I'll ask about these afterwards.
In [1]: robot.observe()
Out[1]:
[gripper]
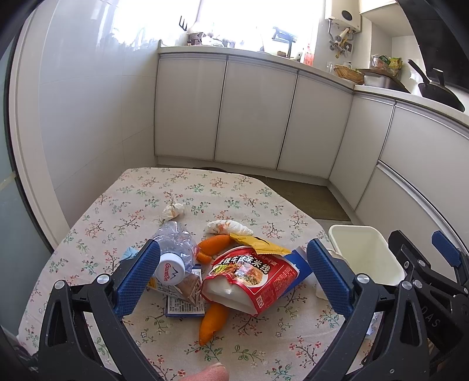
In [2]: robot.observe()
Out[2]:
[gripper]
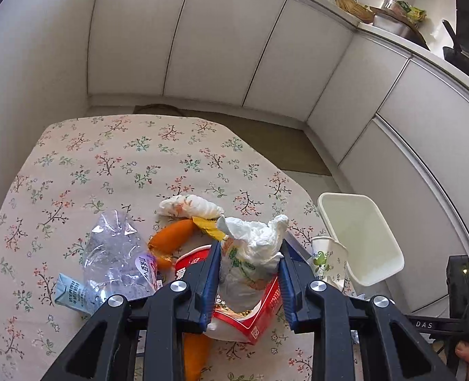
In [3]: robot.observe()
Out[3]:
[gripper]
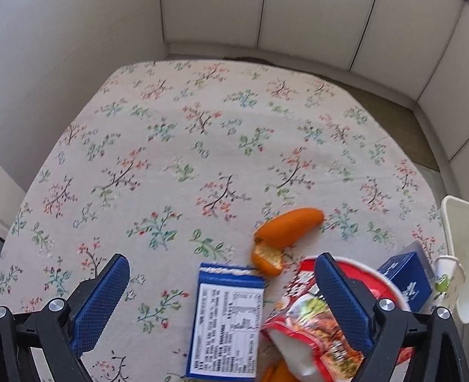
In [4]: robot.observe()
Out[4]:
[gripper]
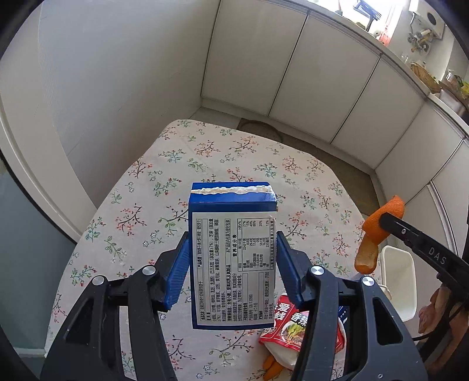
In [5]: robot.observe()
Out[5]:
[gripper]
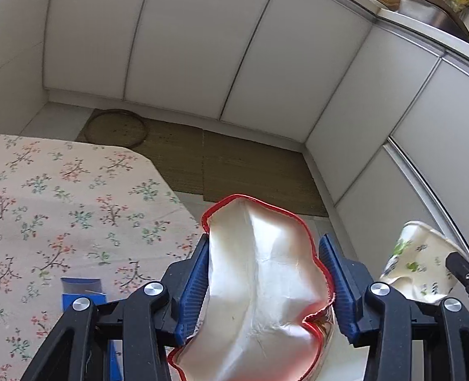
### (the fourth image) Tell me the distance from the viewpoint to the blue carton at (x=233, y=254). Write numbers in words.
eleven centimetres

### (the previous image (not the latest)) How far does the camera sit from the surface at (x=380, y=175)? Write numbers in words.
eighty-nine centimetres

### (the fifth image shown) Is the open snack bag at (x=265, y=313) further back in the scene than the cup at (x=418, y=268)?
no

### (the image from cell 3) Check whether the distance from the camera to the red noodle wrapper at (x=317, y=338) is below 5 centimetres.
no

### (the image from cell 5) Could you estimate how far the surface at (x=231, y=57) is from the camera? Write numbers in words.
eighty-three centimetres

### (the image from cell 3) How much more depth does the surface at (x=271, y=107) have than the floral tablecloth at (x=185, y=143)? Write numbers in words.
five centimetres

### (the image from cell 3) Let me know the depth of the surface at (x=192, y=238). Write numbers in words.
twenty-three centimetres

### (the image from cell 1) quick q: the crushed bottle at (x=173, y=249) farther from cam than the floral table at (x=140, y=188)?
no

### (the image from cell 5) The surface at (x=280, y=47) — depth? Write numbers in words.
eighty-one centimetres

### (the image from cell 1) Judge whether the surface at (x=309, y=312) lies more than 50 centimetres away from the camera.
no

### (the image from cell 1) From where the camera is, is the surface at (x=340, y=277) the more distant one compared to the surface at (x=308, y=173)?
no

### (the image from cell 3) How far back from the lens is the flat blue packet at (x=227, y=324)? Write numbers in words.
seventeen centimetres

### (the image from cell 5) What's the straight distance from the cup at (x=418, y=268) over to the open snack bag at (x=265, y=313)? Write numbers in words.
nineteen centimetres

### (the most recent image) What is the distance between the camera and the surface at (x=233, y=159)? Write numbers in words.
one hundred two centimetres

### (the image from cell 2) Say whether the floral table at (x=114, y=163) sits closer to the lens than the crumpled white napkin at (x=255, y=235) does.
no

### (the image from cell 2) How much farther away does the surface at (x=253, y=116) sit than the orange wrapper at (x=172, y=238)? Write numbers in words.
eighty-six centimetres

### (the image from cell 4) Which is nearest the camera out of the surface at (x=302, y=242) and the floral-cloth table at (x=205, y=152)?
the surface at (x=302, y=242)

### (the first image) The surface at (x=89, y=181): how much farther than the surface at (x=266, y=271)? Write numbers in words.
twenty-eight centimetres

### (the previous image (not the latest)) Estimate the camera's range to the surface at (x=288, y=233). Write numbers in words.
thirty-two centimetres

